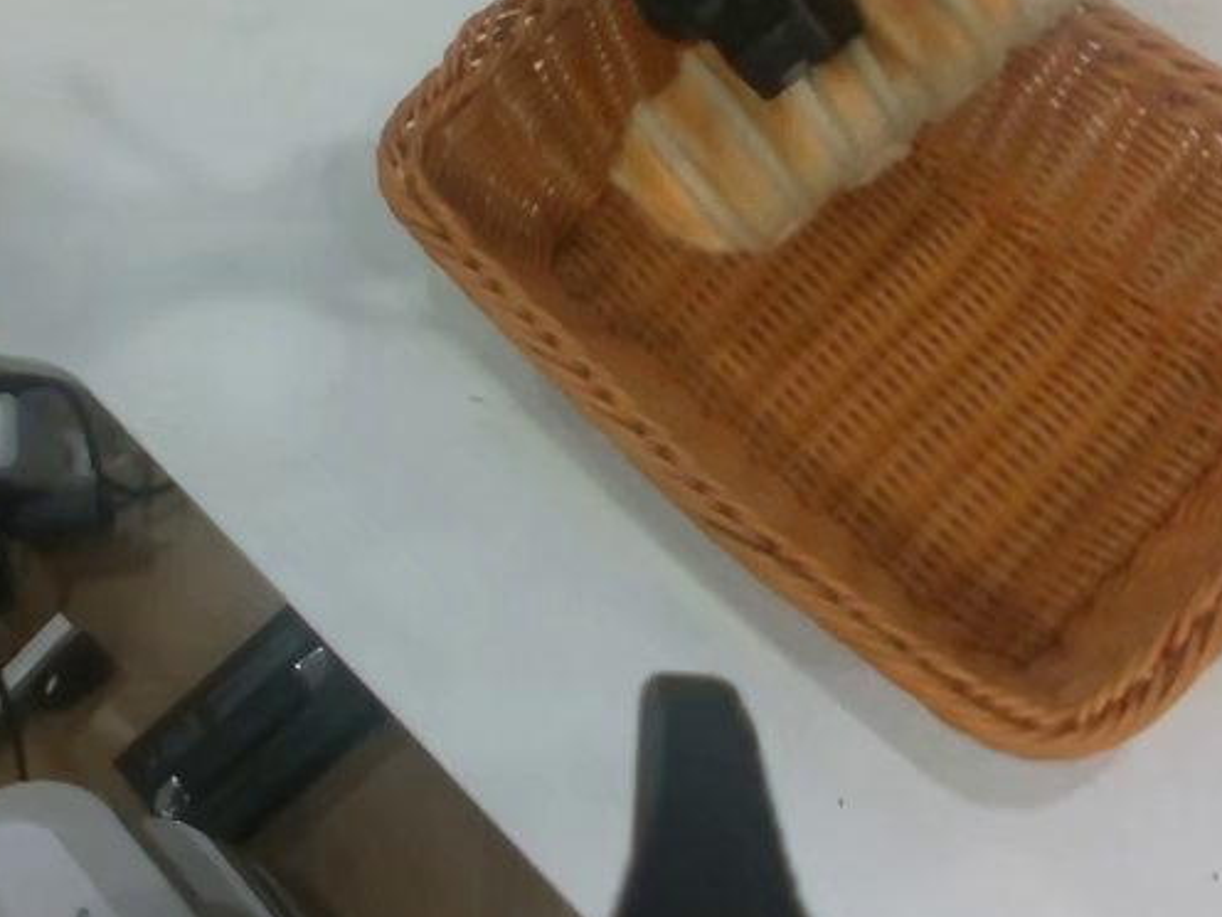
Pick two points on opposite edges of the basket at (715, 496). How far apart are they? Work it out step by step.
Actual span ≈ 20.6 cm
Opposite edges: (693, 519), (1116, 5)
Apparent span = √((1116 - 693)² + (519 - 5)²) = 666 px
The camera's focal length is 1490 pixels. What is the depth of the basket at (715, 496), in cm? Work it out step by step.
Distance = focal length × actual span / apparent span = 1490 × 20.6 / 666 = 46.1 cm
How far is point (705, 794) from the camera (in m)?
0.103
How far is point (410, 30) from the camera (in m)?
0.607
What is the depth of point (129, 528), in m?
1.488
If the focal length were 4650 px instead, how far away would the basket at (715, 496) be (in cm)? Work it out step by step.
Distance = focal length × actual span / apparent span = 4650 × 20.6 / 666 = 143.8 cm
